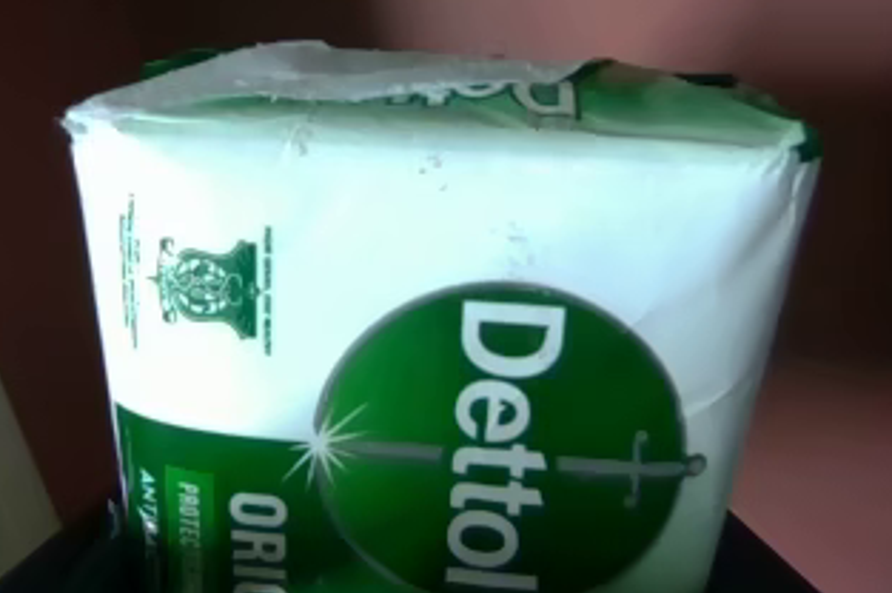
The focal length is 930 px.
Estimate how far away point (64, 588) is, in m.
0.07
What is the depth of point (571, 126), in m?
0.06
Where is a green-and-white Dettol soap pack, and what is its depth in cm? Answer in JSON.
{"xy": [443, 255], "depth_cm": 6.3}
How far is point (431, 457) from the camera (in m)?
0.07
